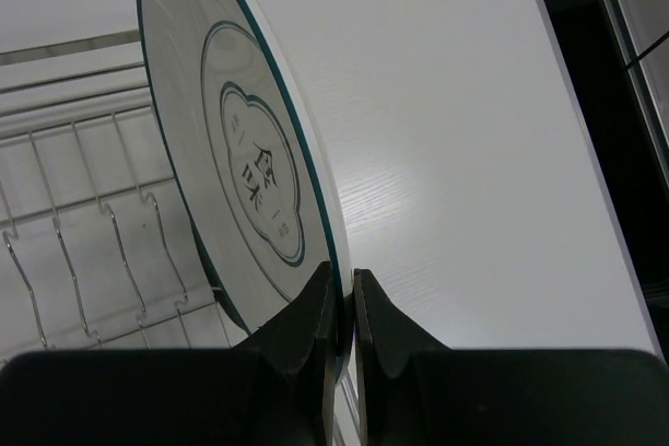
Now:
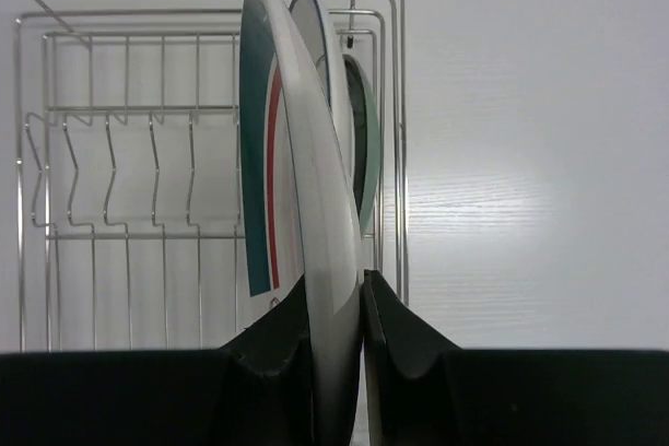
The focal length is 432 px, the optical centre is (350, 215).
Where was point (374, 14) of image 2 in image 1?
hidden
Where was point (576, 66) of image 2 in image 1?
[406, 74]
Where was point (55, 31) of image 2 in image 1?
out of view
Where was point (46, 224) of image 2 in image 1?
out of view
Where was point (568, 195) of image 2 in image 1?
[435, 185]
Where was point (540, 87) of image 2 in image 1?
[383, 100]
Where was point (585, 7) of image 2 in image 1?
[397, 24]
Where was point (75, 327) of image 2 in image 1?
out of view
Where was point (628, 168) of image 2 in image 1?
[472, 149]
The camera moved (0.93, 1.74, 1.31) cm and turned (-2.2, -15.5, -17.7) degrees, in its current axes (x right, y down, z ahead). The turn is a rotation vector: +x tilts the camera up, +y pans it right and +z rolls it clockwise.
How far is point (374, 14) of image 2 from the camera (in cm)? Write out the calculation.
Match in image 1: hidden, so can't triangulate
Depth ≈ 37.7 cm
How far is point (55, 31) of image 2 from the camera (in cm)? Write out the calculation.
Match in image 1: out of view, so can't triangulate
Depth ≈ 38.0 cm
